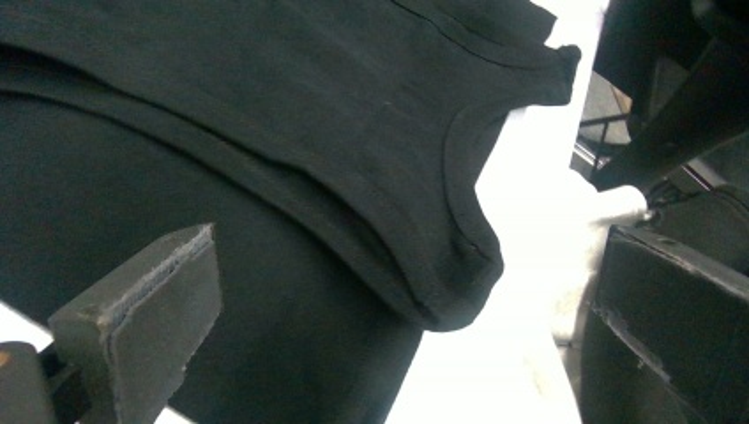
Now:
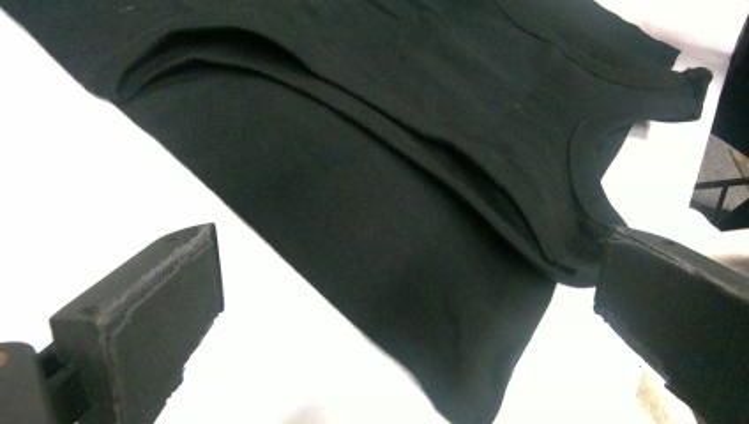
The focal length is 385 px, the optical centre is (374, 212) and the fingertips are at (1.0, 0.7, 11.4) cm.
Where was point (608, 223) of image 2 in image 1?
[480, 239]
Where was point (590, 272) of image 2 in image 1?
[459, 311]
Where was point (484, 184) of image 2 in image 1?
[345, 213]
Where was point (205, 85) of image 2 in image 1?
out of view
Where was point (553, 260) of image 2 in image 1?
[421, 299]
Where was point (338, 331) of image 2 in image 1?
out of view
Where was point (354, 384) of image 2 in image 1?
out of view
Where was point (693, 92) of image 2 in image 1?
[564, 75]
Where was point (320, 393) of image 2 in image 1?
out of view
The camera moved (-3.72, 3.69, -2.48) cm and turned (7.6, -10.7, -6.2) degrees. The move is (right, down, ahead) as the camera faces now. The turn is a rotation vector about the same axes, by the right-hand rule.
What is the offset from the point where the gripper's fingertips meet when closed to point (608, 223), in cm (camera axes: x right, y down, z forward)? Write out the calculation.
Match in image 1: (480, 239)
Lens distortion: small
With the camera's turn undone = (480, 239) rotated by (-7.6, 10.7, 6.2) degrees = (559, 312)
Parallax in y = 312 - 223 = 89 px
Pixels from centre = 312 - 212 = 100 px
Depth = (focal length * move down - pixels from centre * move ahead) / parallax = (385 * 3.69 - 100 * (-2.48)) / 89 = (1420.65 - (-248)) / 89 = 1668.65 / 89 = 18.7 cm
Right of the camera = (x - centre x) * depth / focal length = (608 - 374) * 18.7 / 385 = 11.4 cm
Down from the camera = (y - centre y) * depth / focal length = (223 - 212) * 18.7 / 385 = 0.5 cm
Offset = (right, down, depth) - fingertips = (11.4, 0.5, 18.7) - (1.0, 0.7, 11.4) = (10.4, -0.2, 7.3) cm
Between the fingers? no
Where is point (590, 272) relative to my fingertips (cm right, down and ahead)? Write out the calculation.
Match in image 1: (459, 311)
Lens distortion: small
With the camera's turn undone = (459, 311) rotated by (-7.6, 10.7, 6.2) degrees = (529, 390)
Parallax in y = 390 - 272 = 118 px
Pixels from centre = 390 - 212 = 178 px
Depth = (focal length * move down - pixels from centre * move ahead) / parallax = (385 * 3.69 - 178 * (-2.48)) / 118 = (1420.65 - (-441.44)) / 118 = 1862.09 / 118 = 15.8 cm
Right of the camera = (x - centre x) * depth / focal length = (590 - 374) * 15.8 / 385 = 8.9 cm
Down from the camera = (y - centre y) * depth / focal length = (272 - 212) * 15.8 / 385 = 2.5 cm
Offset = (right, down, depth) - fingertips = (8.9, 2.5, 15.8) - (1.0, 0.7, 11.4) = (7.9, 1.8, 4.4) cm
Between the fingers? no
